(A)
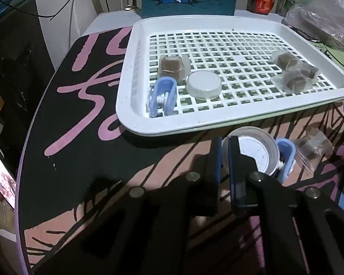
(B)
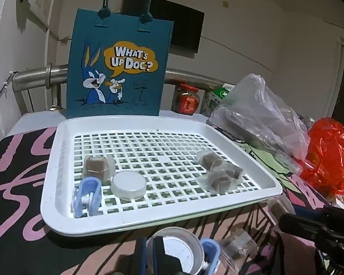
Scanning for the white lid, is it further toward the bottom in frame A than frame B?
no
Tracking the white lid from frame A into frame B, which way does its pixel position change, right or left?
left
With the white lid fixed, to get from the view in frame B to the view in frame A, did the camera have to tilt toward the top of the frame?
no
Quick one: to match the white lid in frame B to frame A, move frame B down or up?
up
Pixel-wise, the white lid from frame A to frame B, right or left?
left
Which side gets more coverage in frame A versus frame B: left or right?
left
